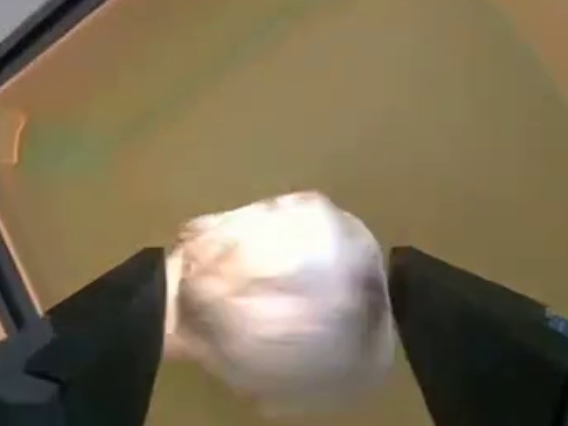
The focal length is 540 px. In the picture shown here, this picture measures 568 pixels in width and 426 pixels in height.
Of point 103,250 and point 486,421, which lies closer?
point 486,421

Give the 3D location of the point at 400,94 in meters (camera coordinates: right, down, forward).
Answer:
(0.042, -0.044, 0.201)

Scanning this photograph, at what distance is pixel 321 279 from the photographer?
4.67 inches

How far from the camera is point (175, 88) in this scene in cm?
21.3

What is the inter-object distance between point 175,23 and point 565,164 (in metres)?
0.14

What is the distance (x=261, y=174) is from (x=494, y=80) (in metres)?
0.09

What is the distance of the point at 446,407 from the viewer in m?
0.09

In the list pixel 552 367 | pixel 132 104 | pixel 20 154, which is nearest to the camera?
pixel 552 367

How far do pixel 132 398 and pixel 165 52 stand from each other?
0.14 metres

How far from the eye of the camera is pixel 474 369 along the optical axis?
0.265ft

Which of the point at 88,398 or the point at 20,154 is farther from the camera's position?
the point at 20,154

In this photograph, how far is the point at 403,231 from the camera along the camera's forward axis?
20.1cm

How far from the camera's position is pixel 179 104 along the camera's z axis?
0.22m

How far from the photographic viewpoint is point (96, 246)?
0.20 m

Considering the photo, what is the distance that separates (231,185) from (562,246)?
0.391 feet

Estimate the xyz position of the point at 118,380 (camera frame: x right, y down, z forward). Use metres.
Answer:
(-0.024, 0.024, 0.076)

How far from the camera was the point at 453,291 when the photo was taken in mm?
86

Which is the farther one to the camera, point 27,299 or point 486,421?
point 27,299

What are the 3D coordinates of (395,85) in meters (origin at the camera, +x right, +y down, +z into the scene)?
(0.041, -0.048, 0.201)

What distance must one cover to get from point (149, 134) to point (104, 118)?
2.0 cm

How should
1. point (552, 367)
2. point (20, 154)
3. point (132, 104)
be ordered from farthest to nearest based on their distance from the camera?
1. point (132, 104)
2. point (20, 154)
3. point (552, 367)

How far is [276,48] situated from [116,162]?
0.08 m

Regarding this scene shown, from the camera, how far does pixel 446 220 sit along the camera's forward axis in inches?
7.78
